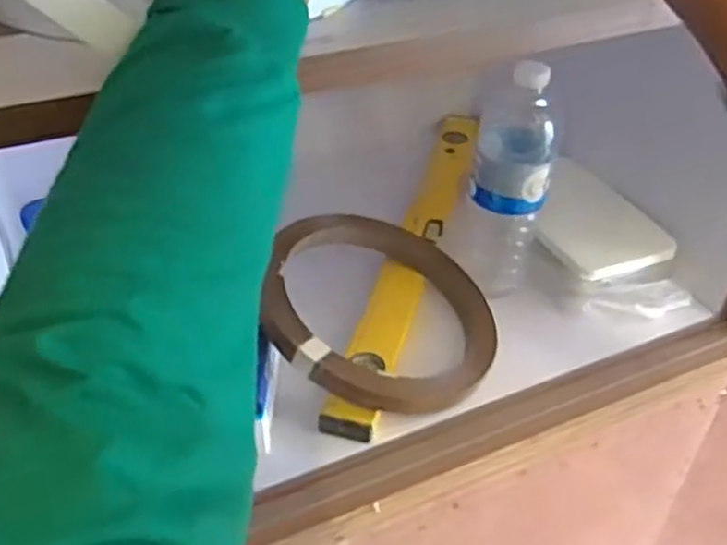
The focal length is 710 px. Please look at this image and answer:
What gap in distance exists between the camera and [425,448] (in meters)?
0.631

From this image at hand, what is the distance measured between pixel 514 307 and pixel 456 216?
0.172 meters

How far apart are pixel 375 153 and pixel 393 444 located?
1.708ft

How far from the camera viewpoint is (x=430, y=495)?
64.6 centimetres

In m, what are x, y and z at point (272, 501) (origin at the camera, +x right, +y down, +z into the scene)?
(-0.076, 0.189, 0.588)

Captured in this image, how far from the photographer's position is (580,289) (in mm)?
743

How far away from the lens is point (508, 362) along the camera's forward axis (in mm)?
683

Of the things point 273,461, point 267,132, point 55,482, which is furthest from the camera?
point 273,461

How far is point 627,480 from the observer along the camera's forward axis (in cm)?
81.6

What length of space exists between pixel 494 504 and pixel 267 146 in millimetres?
499

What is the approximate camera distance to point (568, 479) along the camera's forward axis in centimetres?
75.2

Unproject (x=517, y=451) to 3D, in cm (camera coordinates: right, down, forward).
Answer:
(14.9, 17.2, 68.7)

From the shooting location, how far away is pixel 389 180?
3.412ft

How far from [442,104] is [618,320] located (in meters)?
0.445

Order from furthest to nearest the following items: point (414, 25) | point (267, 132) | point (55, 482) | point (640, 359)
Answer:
point (414, 25) > point (640, 359) > point (267, 132) > point (55, 482)

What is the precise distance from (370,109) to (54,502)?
857 millimetres

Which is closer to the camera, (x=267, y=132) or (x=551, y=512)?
(x=267, y=132)

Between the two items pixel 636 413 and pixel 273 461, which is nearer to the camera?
pixel 273 461

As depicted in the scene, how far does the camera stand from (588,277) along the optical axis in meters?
0.739

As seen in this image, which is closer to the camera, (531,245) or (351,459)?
(351,459)

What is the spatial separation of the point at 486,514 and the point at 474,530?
0.070 feet

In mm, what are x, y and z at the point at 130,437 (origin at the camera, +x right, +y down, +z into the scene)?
(-78, 55, 236)

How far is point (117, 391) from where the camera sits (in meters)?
0.248
